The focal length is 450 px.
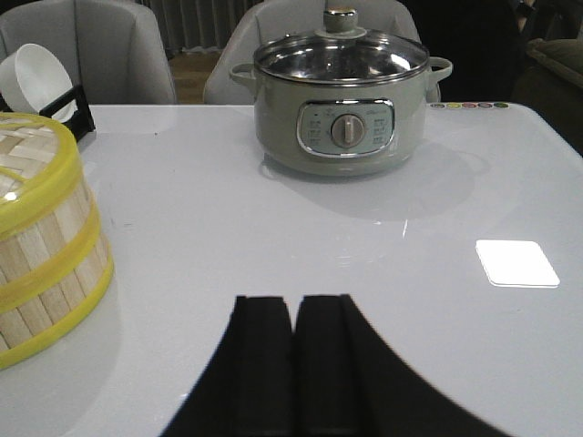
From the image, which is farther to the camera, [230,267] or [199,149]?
[199,149]

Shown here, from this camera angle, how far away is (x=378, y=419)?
0.07m

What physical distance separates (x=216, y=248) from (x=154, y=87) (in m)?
0.53

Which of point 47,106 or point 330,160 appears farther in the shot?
point 47,106

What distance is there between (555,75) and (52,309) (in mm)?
1552

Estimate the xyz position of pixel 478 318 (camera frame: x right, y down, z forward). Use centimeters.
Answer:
(17.0, 9.8, 40.4)

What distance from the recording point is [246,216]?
0.55m

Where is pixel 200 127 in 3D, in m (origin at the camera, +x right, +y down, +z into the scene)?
(-0.152, -0.140, 0.777)

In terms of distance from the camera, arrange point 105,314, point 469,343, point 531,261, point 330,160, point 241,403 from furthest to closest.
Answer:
point 330,160
point 531,261
point 105,314
point 469,343
point 241,403

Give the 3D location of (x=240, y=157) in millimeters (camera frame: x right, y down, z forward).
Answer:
(-74, -78, 684)

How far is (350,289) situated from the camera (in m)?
0.43

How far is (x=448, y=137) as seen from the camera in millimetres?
720

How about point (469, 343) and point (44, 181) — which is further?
point (469, 343)

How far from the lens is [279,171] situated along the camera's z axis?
0.64m

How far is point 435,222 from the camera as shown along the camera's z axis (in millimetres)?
528

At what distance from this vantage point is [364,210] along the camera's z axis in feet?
1.81

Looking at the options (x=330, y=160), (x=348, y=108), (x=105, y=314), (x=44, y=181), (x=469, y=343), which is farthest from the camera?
(x=330, y=160)

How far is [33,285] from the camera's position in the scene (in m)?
0.36

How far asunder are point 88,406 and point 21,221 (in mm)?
149

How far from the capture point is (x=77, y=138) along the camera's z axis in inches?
29.07

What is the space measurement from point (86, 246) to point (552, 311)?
0.43 m

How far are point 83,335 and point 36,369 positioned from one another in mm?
43

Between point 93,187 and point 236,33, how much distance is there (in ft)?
1.66
